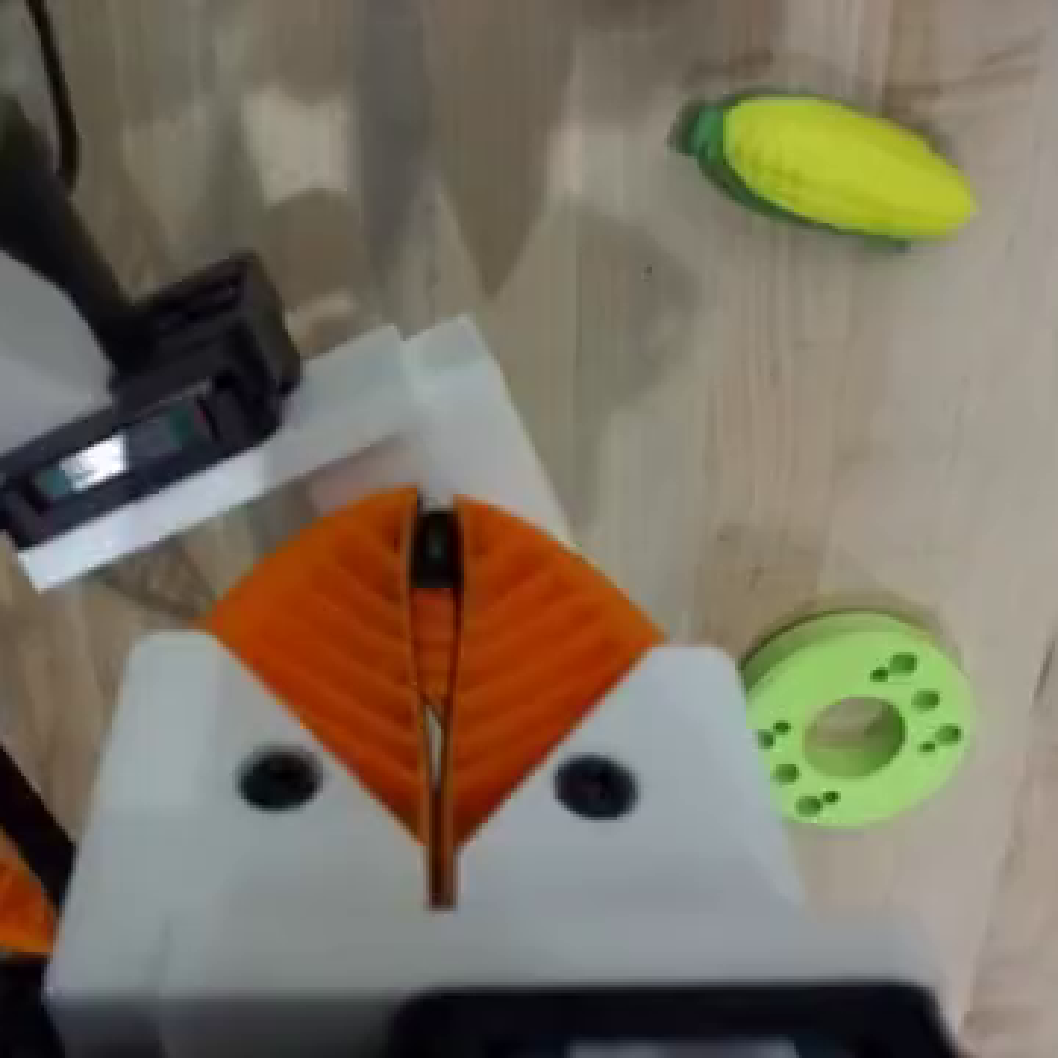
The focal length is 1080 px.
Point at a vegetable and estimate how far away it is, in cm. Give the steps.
Position in the image: (830, 163)
Endpoints: (807, 224), (843, 100)
Size in pixels = sqrt((843 - 807)^2 + (224 - 100)^2) = 129 px
Real size ≈ 3.5 cm
Distance from the camera = focal length * real size / size in pixels = 1080 * 3.5 / 129 = 29.3 cm
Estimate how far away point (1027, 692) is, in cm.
41.9
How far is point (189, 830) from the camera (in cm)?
13.2
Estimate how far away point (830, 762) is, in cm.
41.6
